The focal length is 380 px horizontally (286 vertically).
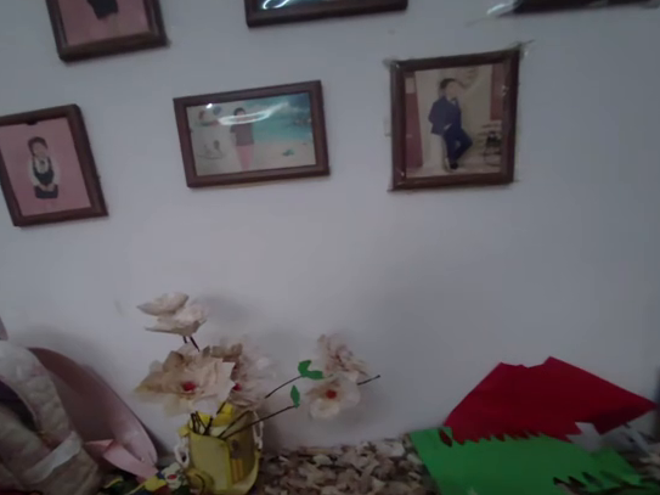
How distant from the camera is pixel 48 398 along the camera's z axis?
1.355 feet

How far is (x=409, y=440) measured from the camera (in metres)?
0.522

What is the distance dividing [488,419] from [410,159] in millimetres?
511

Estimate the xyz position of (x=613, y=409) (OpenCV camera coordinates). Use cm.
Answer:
(41.8, 32.0, 55.9)

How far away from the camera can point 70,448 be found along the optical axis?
0.412m

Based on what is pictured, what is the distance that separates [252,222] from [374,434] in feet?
1.563

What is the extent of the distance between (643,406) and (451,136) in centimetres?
57.6

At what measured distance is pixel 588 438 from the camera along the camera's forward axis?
0.555m

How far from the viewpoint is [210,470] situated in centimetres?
42.9

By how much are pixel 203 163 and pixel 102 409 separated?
0.545 metres

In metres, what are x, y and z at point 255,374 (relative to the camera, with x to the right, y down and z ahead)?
(-0.073, 0.163, 0.338)

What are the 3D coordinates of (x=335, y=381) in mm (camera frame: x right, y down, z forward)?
(6, 217, 435)

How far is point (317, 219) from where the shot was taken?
0.560 metres

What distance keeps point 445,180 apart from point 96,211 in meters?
0.503

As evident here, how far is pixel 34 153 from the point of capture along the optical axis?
0.567 meters

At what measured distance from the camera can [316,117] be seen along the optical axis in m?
0.567

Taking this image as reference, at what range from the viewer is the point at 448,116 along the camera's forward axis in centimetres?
56.1

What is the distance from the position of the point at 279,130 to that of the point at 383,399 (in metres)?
0.540
